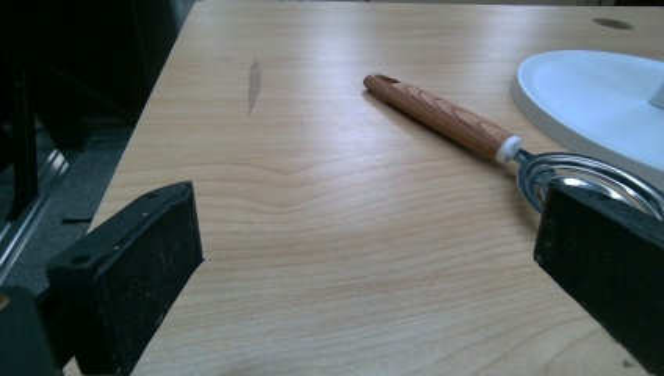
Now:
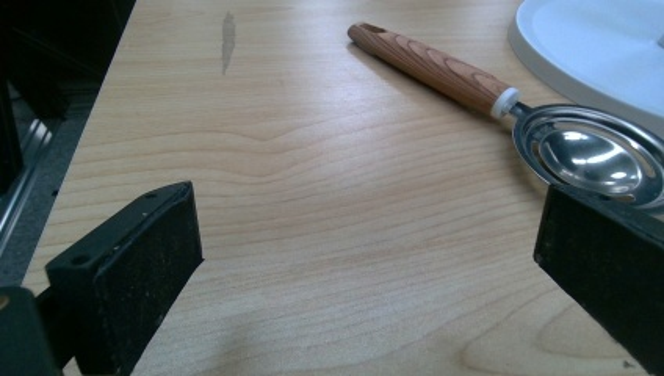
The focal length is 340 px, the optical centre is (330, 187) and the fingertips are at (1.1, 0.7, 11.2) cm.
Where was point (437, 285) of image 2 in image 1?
[447, 315]
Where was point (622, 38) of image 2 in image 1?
[617, 96]
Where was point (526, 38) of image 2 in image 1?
[528, 93]
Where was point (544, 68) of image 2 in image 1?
[544, 120]
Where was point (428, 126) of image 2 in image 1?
[437, 168]
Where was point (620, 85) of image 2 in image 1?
[616, 138]
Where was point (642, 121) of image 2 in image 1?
[638, 171]
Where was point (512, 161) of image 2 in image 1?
[516, 203]
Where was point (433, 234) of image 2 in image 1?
[442, 266]
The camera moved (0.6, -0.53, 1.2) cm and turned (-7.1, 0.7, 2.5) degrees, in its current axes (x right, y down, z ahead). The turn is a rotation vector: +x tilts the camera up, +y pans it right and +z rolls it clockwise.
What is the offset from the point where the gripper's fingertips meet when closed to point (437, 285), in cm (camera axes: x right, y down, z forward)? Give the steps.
Match in image 1: (447, 315)
Lens distortion: small
With the camera's turn undone = (447, 315) rotated by (7.1, -0.7, -2.5) degrees = (443, 264)
Parallax in y = 264 − 285 = -21 px
Pixels from centre = 264 − 187 = 77 px
Depth = (focal length × move down − pixels from centre × move ahead) ÷ parallax = (340 × (-0.53) − 77 × 1.2) ÷ (-21) = (-180.2 − 92.4) ÷ (-21) = -272.6 ÷ (-21) = 13.0 cm
Right of the camera = (x − centre x) × depth ÷ focal length = (437 − 330) × 13.0 ÷ 340 = 4.1 cm
Down from the camera = (y − centre y) × depth ÷ focal length = (285 − 187) × 13.0 ÷ 340 = 3.7 cm
From the fingertips = (right, down, depth) − fingertips = (4.1, 3.7, 13.0) − (1.1, 0.7, 11.2) = (3.0, 3.0, 1.8) cm
Would closing now pinch that exact spot? no
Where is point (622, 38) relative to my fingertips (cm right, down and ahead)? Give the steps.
Match in image 1: (617, 96)
Lens distortion: small
With the camera's turn undone = (617, 96) rotated by (7.1, -0.7, -2.5) degrees = (617, 37)
Parallax in x = 617 − 622 = -5 px, too small to triangulate
Depth ≈ 24.1 cm
Right of the camera ≈ 20.9 cm
Down from the camera ≈ -10.7 cm
From the fingertips = (right, down, depth) − fingertips = (20.9, -10.7, 24.1) − (1.1, 0.7, 11.2) = (19.8, -11.4, 12.9) cm
Would closing now pinch that exact spot? no
